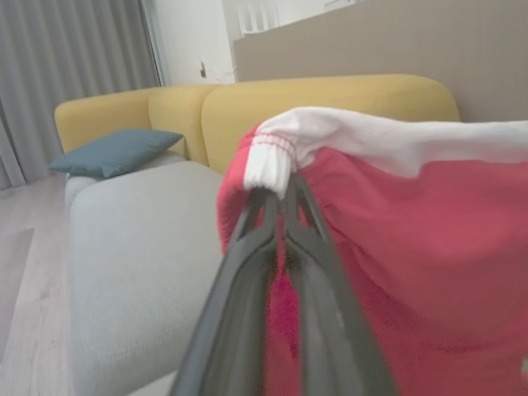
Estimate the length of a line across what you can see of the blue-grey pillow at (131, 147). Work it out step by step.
Actual size: about 50.5 cm
Edges: (70, 173), (170, 132)
Size in pixels = sqrt((170 - 70)^2 + (173 - 132)^2) = 108 px
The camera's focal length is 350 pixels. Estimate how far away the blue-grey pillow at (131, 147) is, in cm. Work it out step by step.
Distance = focal length * actual size / size in pixels = 350 * 50.5 / 108 = 163.7 cm
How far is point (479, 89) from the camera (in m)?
0.812
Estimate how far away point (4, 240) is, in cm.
192.4
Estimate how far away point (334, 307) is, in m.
0.063
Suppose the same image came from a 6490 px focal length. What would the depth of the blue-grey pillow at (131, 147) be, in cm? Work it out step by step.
Distance = focal length * actual size / size in pixels = 6490 * 50.5 / 108 = 3034.7 cm
